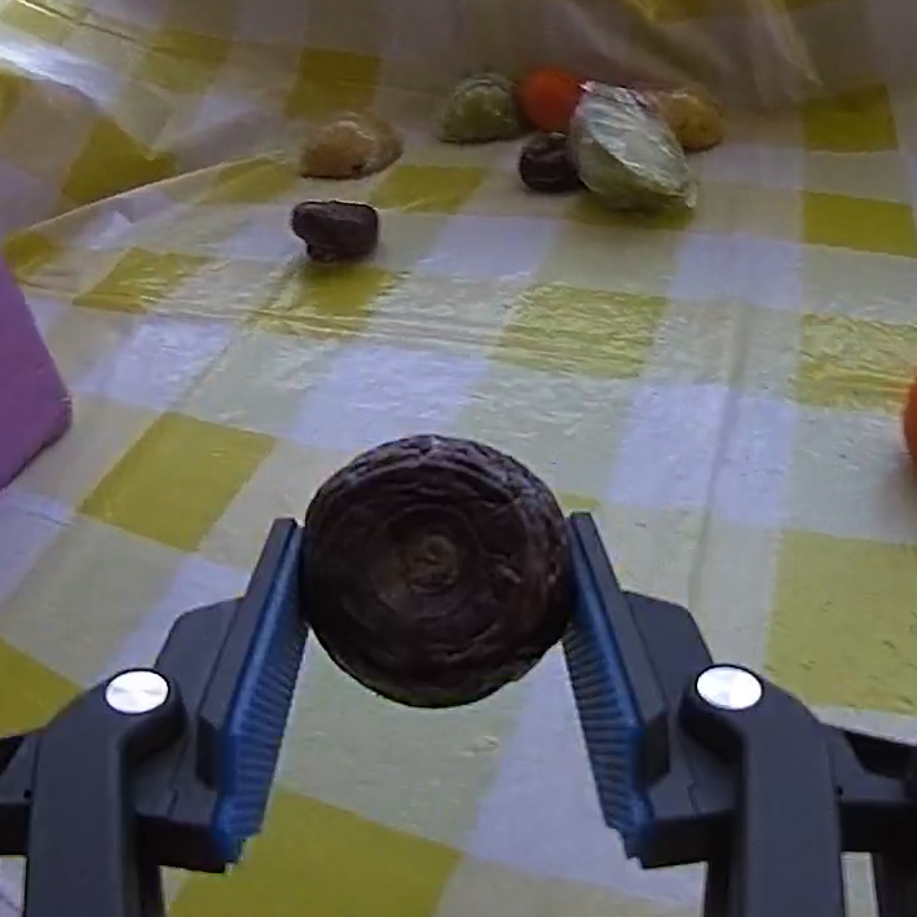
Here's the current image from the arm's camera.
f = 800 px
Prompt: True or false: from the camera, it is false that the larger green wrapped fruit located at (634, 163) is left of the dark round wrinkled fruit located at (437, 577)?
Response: true

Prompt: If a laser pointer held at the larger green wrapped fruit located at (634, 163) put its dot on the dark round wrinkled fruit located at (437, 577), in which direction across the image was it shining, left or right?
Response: left

